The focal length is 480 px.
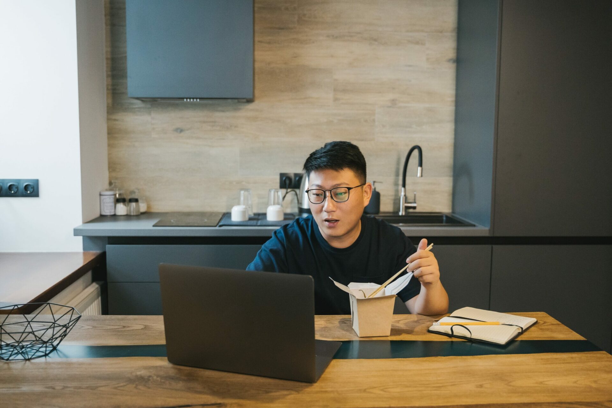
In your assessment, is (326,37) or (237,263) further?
(326,37)

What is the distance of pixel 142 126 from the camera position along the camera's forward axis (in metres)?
2.75

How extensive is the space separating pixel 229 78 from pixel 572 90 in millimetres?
1676

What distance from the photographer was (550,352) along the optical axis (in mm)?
1077

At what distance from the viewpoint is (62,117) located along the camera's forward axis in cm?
227

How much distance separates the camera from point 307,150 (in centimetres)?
280

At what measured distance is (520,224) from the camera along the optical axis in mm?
2373

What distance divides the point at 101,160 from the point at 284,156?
39.5 inches

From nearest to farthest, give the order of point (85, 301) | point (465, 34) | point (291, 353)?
point (291, 353) → point (85, 301) → point (465, 34)

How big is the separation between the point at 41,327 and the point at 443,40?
248cm

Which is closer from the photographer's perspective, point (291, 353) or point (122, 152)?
point (291, 353)

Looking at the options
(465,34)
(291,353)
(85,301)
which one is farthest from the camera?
(465,34)

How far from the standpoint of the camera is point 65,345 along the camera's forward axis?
3.64 ft

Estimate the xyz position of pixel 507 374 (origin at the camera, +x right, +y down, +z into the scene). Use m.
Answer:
(0.40, 0.34, 0.97)

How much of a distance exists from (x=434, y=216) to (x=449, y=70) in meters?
0.85

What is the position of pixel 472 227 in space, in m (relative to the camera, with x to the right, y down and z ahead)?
(0.82, 0.11, 2.39)

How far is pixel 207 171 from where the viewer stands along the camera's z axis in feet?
9.20

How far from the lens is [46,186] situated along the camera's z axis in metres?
2.29

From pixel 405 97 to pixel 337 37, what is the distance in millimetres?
522

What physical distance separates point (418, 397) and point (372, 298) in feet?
0.95

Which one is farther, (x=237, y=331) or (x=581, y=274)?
(x=581, y=274)

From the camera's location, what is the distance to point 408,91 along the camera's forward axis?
9.20ft

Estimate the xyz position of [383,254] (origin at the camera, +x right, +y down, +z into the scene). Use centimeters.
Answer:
(26, 17, 163)
